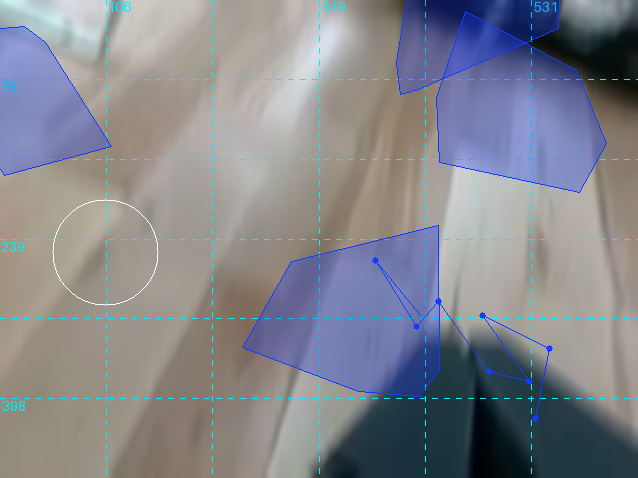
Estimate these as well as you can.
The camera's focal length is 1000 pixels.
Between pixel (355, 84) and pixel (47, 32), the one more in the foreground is pixel (47, 32).
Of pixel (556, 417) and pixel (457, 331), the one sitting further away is pixel (457, 331).
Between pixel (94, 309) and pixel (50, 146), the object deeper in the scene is pixel (50, 146).
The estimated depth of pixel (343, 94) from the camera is 56.5 cm.
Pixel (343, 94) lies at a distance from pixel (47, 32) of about 16.3 cm.
